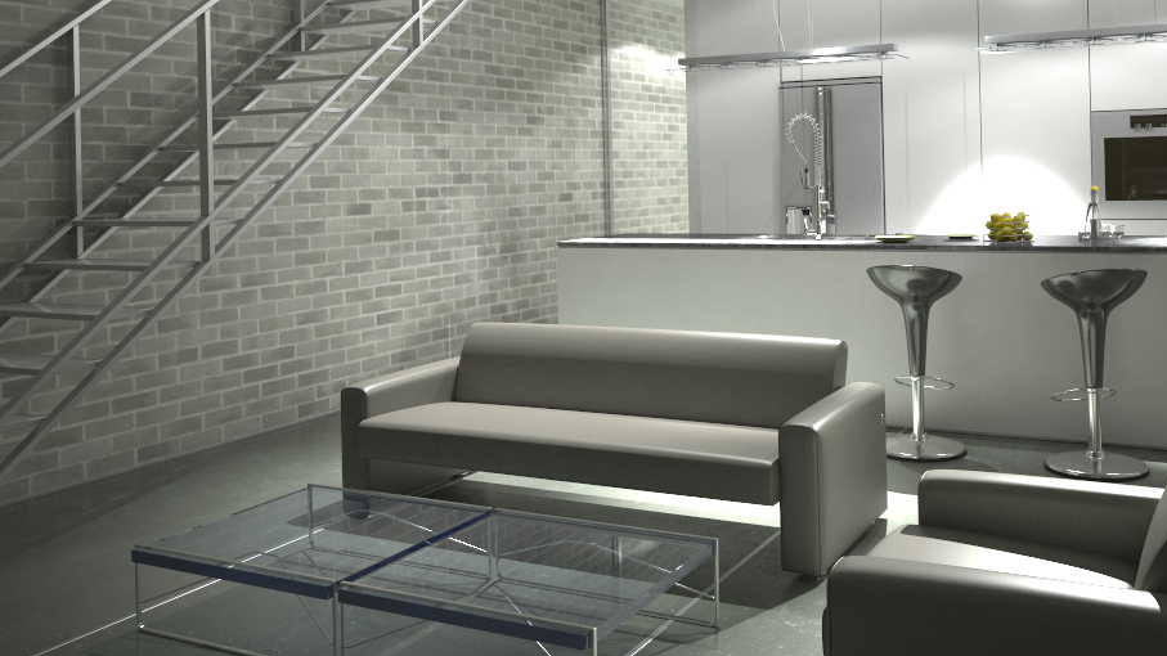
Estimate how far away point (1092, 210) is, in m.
6.12
